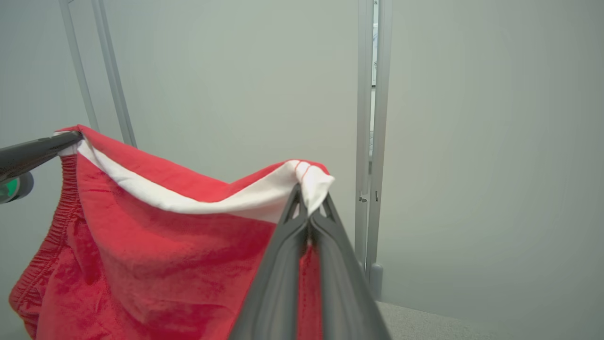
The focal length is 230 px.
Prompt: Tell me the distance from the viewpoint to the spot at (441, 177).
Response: 0.639 m or so.

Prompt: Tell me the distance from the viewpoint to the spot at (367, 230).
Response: 0.765 m or so.

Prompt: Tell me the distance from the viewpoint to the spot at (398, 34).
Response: 0.585 m or so.

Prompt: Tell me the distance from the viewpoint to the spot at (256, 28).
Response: 0.680 m or so.

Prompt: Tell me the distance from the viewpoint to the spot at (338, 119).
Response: 0.688 m or so.

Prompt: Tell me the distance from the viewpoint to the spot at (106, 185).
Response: 0.203 m or so.

